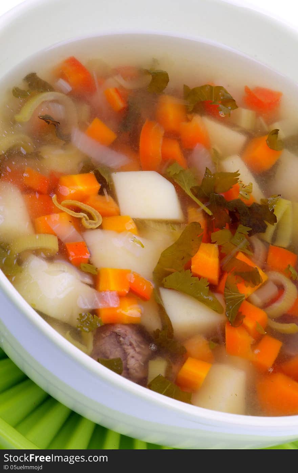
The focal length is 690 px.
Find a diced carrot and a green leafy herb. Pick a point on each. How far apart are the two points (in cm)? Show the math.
Diced carrot: at (150, 145), depth: about 25.3 cm
Green leafy herb: at (178, 252), depth: about 22.8 cm
Difference across the image: about 4.0 cm
Depth difference = 25.3 - 22.8 = 2.5 cm
Straight-line distance = sqrt(difference across the image^2 + depth difference^2) = sqrt(4.0^2 + 2.5^2) = 4.7 cm
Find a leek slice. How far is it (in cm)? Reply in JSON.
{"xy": [48, 98], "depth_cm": 25.3}
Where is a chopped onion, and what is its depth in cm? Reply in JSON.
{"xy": [97, 151], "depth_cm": 24.9}
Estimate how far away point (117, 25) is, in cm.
27.3
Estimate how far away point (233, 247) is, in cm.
23.8
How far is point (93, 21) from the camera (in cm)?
26.6
